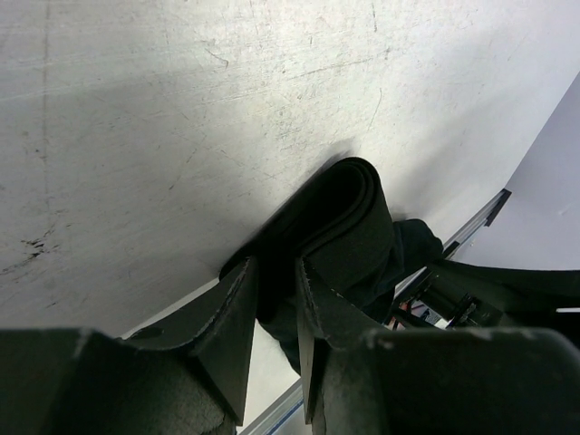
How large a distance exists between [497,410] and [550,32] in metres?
0.38

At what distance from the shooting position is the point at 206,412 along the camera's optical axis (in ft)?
0.22

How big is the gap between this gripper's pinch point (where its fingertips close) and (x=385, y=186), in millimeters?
108

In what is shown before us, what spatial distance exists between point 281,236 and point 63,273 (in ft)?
0.27

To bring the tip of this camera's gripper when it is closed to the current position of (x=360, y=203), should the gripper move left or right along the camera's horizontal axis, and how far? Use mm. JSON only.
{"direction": "right", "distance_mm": 38}

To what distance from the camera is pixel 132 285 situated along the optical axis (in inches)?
4.51

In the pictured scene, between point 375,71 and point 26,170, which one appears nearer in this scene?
point 26,170

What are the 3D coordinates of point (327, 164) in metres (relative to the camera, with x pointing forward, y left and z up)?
(0.159, -0.018, 0.025)

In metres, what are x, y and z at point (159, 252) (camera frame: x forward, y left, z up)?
(0.115, 0.042, -0.010)

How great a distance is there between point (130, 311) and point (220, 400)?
0.06m

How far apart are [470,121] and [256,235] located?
219 mm

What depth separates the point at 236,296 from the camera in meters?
0.10

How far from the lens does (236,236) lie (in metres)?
0.14

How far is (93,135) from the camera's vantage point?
79 mm

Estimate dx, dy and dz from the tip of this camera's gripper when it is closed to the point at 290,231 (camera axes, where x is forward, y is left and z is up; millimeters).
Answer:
(5, -6, 13)

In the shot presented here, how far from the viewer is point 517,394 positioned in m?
0.03

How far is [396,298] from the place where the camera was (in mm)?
505

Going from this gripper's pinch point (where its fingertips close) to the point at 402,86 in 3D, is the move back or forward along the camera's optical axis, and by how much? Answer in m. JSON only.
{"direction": "forward", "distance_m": 0.018}

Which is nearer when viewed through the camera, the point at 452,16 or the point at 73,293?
the point at 73,293

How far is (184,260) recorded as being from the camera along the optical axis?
0.13 metres

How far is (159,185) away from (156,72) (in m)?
0.03

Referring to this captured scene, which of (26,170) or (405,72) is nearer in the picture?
(26,170)

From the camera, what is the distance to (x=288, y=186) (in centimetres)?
14.7

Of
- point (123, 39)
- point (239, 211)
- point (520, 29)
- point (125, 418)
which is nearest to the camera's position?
point (125, 418)

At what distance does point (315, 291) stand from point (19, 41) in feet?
0.28

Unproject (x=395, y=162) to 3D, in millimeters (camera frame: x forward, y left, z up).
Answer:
(215, -65, 36)

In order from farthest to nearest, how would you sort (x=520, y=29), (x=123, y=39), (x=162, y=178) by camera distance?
(x=520, y=29), (x=162, y=178), (x=123, y=39)
